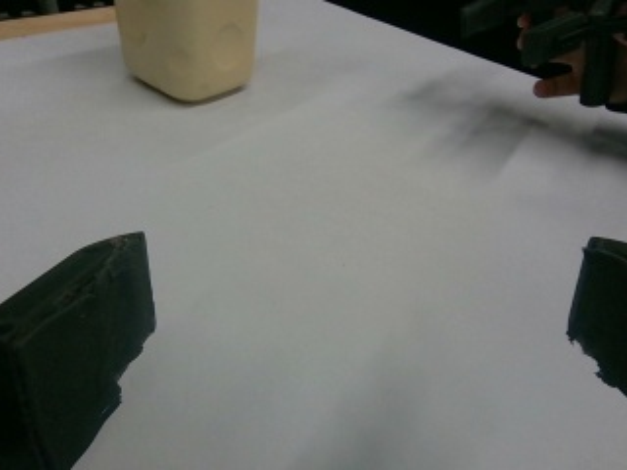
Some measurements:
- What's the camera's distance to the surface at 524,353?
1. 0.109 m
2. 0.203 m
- 2.
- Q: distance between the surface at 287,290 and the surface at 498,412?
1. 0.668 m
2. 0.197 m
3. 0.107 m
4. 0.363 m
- 3.
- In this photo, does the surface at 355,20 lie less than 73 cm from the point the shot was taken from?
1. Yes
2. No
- 1.
